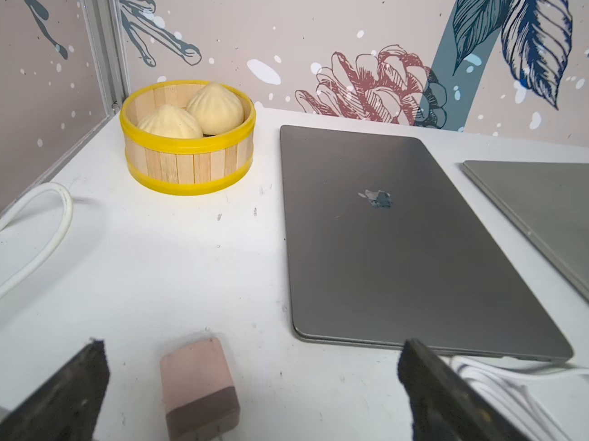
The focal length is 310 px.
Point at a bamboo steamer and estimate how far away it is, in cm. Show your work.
Location: (188, 165)
Endpoints: (124, 137), (253, 137)
Apparent size = 253 - 124 = 129 px
Physical size: about 14.3 cm
Depth = focal length * physical size / apparent size = 310 * 14.3 / 129 = 34.4 cm
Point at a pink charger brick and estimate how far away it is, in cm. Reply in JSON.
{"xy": [197, 391], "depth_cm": 18.0}
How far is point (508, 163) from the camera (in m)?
0.422
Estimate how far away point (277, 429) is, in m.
0.189
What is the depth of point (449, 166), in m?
0.425
